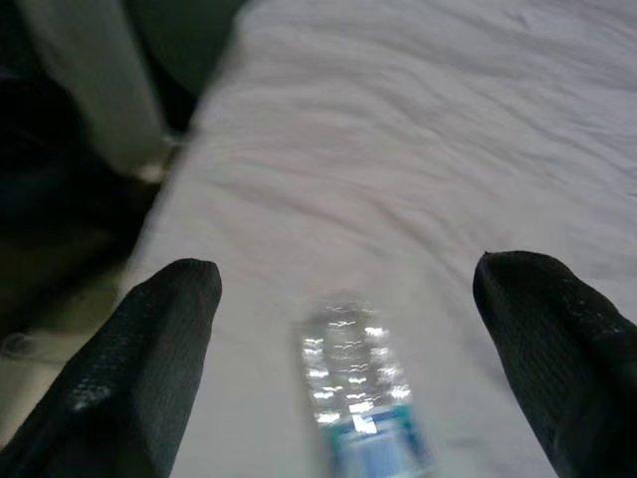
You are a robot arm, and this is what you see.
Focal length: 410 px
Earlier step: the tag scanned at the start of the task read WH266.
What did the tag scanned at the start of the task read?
The tag read WH266.

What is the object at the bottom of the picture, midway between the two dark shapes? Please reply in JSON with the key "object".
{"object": "clear, ridged plastic bottle with a blue label"}

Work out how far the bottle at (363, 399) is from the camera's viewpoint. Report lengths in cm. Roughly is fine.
25

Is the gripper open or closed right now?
Open

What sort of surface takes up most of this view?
A wrinkled, pale cloth

